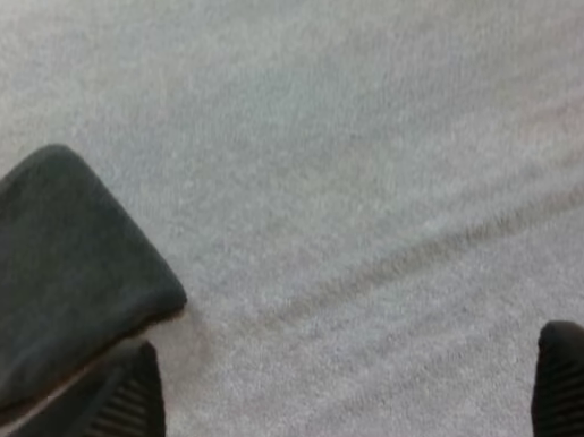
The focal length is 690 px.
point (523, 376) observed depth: 37.2 centimeters
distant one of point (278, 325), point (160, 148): point (160, 148)
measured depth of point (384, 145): 47.8 centimeters
